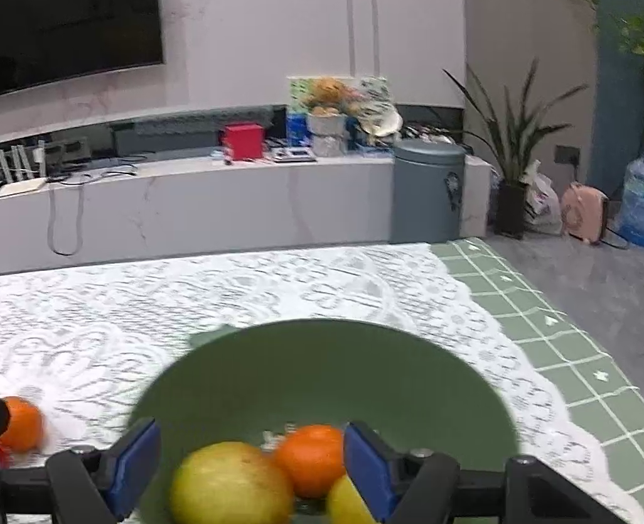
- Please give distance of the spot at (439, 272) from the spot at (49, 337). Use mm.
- ~457 mm.
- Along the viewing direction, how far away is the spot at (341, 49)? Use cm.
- ~174.7 cm.
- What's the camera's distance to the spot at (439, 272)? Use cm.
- ~57.5 cm.
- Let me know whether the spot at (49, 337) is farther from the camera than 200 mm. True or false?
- True.
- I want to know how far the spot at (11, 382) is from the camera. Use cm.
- ~35.4 cm.
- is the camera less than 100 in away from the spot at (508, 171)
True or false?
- True.
